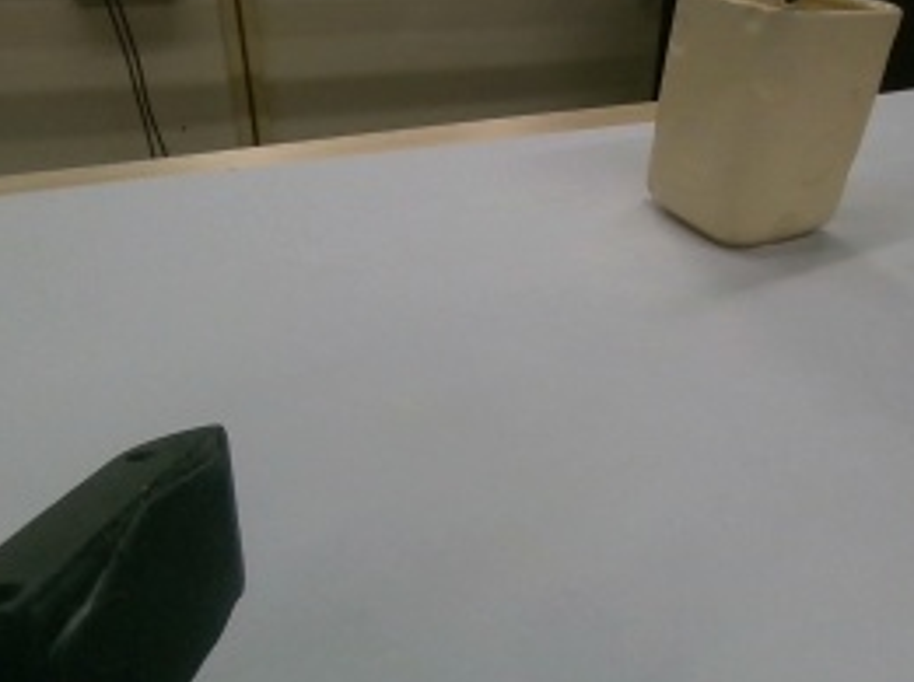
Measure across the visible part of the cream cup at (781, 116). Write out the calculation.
Actual size: about 9.8 cm
Edge pixels: (662, 87), (862, 137)
Size in the image = sqrt((862 - 662)^2 + (137 - 87)^2) = 206 px
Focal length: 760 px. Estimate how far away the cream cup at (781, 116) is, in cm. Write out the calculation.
Depth = focal length * actual size / size in the image = 760 * 9.8 / 206 = 36.2 cm
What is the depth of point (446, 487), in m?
0.231
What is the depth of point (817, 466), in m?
0.250
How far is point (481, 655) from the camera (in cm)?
18.5
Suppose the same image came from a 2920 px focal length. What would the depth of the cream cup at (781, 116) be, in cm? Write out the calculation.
Depth = focal length * actual size / size in the image = 2920 * 9.8 / 206 = 138.9 cm
